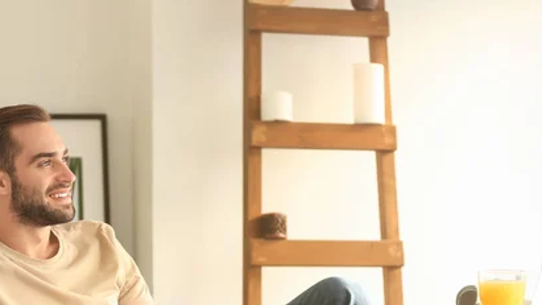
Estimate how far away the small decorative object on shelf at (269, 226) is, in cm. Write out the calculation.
Edge pixels: (255, 226), (287, 226)
Real size ≈ 10.3 cm
Apparent size = 287 - 255 = 32 px
Focal length ≈ 1130 px
Distance = focal length · real size / apparent size = 1130 · 10.3 / 32 = 363.7 cm
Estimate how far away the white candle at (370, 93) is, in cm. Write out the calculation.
Edge pixels: (368, 62), (369, 123)
Real size ≈ 20.4 cm
Apparent size = √((369 - 368)² + (123 - 62)²) = 61 px
Distance = focal length · real size / apparent size = 1130 · 20.4 / 61 = 377.9 cm
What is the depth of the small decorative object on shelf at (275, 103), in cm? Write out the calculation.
Edge pixels: (261, 105), (293, 105)
Real size ≈ 10.5 cm
Apparent size = 293 - 261 = 32 px
Distance = focal length · real size / apparent size = 1130 · 10.5 / 32 = 370.8 cm
